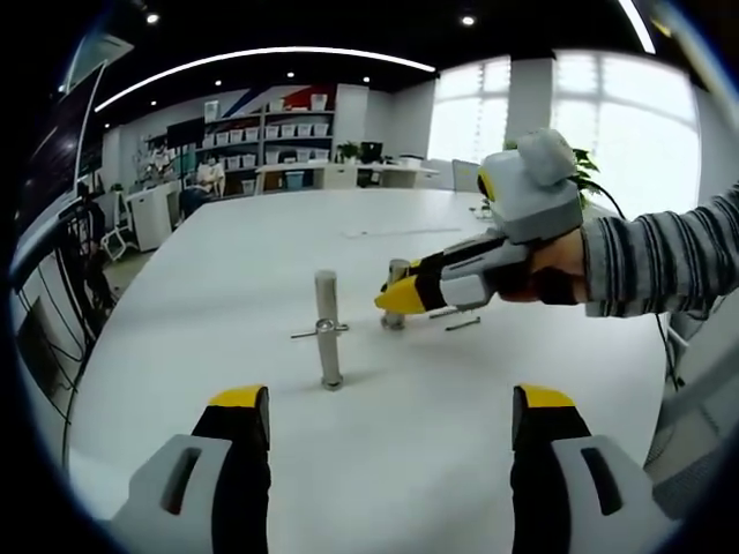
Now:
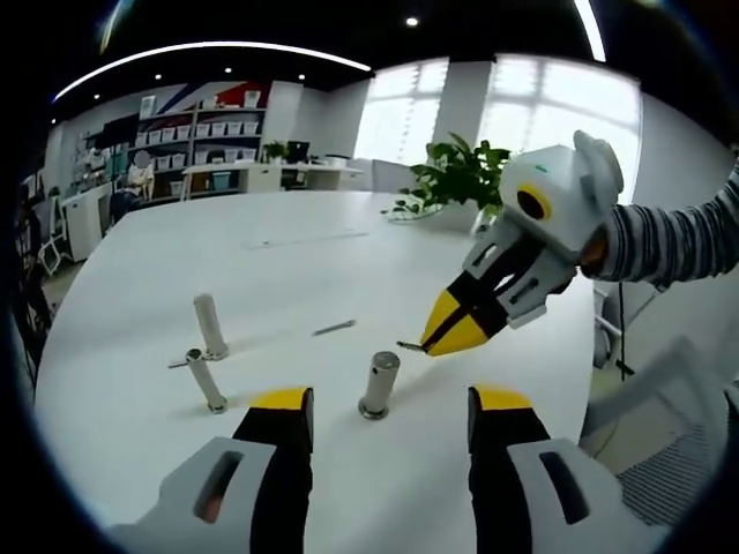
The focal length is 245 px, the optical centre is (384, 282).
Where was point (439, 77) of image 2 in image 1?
[504, 76]
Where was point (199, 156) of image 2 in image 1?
[270, 156]
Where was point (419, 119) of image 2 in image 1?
[489, 119]
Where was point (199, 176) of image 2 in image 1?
[272, 174]
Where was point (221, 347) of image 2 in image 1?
[335, 325]
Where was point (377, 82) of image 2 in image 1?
[442, 83]
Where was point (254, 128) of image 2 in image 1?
[325, 130]
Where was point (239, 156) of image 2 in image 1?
[312, 156]
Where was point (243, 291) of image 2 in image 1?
[348, 275]
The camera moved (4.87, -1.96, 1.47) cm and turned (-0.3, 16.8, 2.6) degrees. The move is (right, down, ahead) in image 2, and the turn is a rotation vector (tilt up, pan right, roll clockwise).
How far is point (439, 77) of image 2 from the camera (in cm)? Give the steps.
Same point in image 1: (504, 76)
Lens distortion: too large to triangulate
Depth by eye ≈ 247.1 cm
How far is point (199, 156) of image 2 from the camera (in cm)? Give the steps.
Same point in image 1: (270, 156)
Lens distortion: too large to triangulate
Depth by eye ≈ 309.1 cm
